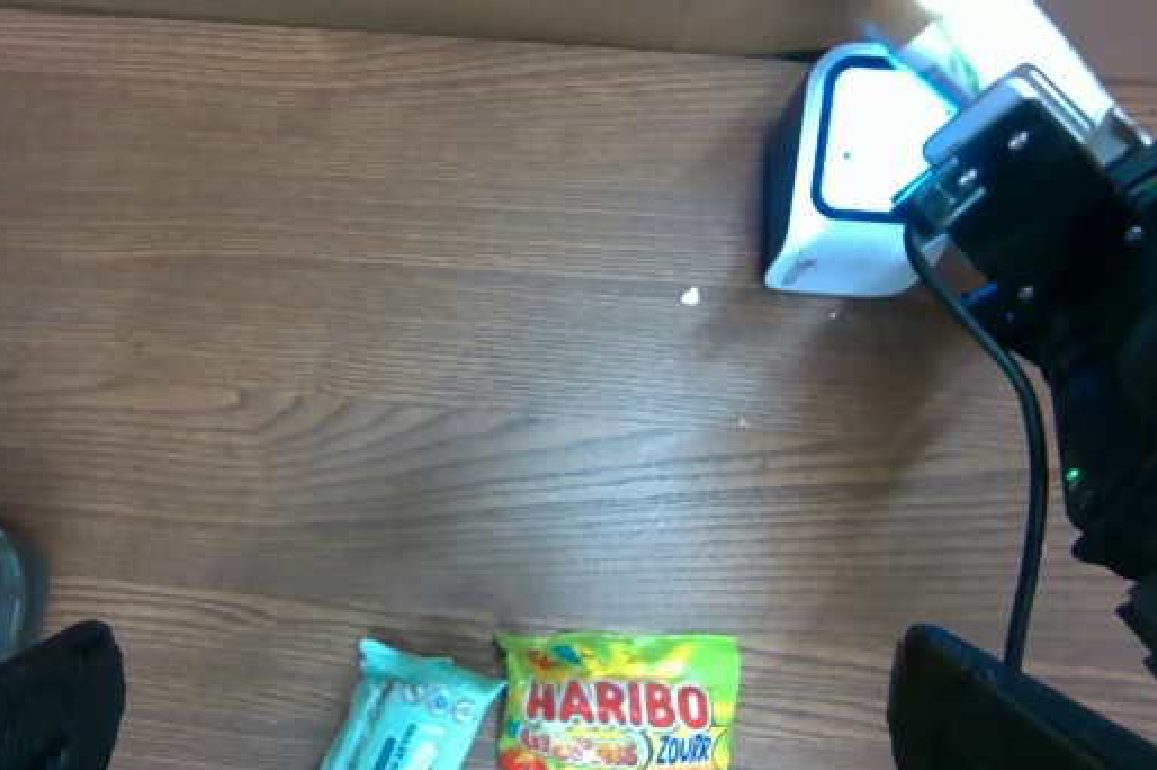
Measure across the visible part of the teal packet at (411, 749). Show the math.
Physical size ≈ 6.7 cm
Endpoints: (344, 723), (459, 768)
Size in the image = √((459 − 344)² + (768 − 723)²) = 123 px
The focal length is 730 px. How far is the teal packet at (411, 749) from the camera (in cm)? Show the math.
Distance = focal length × physical size / size in the image = 730 × 6.7 / 123 = 39.8 cm
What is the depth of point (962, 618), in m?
0.430
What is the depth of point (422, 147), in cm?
48.4
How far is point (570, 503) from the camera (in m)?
0.445
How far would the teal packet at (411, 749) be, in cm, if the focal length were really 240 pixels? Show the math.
Distance = focal length × physical size / size in the image = 240 × 6.7 / 123 = 13.1 cm
